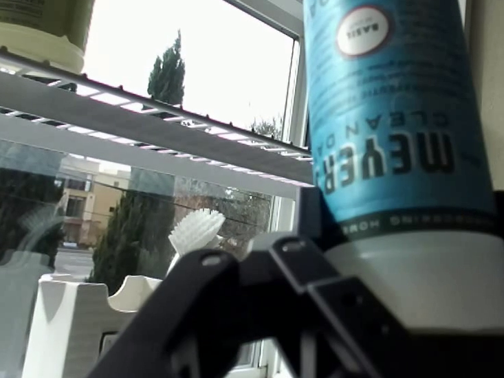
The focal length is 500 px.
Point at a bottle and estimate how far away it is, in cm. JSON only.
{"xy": [397, 142], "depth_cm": 14.2}
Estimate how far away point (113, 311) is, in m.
0.46
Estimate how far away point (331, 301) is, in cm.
9.4
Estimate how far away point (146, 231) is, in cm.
84.1
